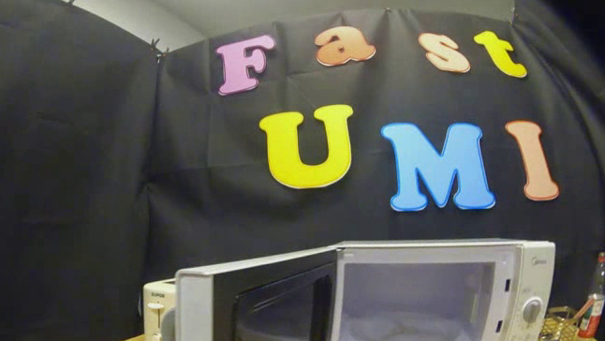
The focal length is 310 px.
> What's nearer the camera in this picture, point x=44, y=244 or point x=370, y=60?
Point x=44, y=244 is in front.
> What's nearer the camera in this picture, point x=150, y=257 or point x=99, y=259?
Point x=99, y=259 is in front.
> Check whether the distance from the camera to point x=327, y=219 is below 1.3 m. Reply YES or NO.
YES
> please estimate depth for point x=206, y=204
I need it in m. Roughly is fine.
It's about 1.02 m away.
